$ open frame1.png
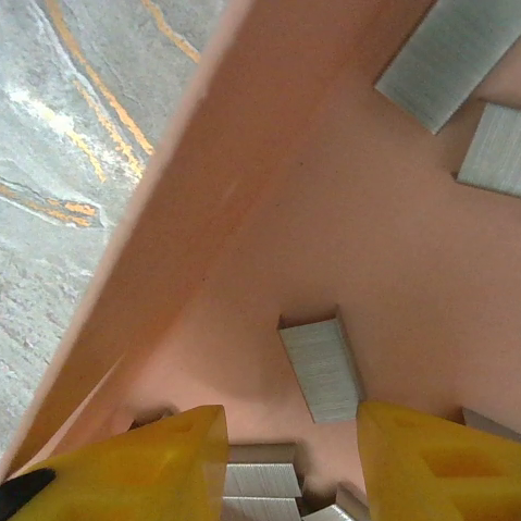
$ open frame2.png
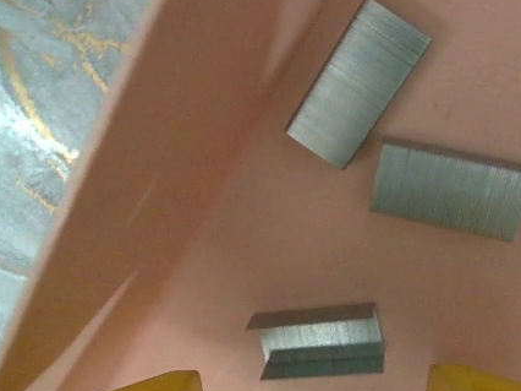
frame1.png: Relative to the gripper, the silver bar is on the right.
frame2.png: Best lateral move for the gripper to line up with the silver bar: right.
